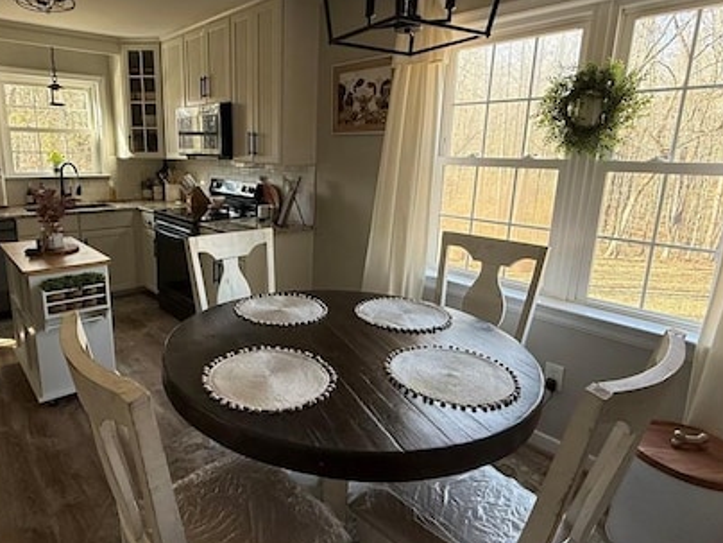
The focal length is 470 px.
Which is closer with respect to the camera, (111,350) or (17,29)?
(111,350)

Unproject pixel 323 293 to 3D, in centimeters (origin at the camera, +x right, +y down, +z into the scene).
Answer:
(-19, 9, 209)

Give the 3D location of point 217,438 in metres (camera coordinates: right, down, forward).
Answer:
(-0.36, 0.40, 1.11)

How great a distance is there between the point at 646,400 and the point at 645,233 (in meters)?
1.61

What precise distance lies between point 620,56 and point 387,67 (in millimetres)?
1217

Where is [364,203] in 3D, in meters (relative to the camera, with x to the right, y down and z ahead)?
(-0.01, -0.47, 3.21)

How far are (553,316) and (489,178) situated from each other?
2.69 ft

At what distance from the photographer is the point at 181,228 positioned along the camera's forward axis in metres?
3.67

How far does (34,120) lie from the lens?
4.05m

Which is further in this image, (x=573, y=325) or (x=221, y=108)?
(x=221, y=108)

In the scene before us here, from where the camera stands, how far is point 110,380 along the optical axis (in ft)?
2.53

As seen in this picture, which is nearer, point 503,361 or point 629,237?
point 503,361

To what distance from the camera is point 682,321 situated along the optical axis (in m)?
2.28

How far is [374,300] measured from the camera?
2.04 meters

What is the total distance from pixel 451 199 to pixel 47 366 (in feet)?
8.31

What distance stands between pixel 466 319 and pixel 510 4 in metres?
1.62

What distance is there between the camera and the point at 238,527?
1202mm

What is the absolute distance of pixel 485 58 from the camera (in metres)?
2.67

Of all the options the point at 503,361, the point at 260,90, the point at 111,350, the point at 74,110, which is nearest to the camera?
the point at 503,361

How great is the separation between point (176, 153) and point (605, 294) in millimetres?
3763

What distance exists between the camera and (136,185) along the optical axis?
4794 mm

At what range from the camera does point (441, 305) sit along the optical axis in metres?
2.15

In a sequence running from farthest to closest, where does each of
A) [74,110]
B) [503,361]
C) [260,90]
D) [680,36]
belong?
[74,110] > [260,90] > [680,36] > [503,361]
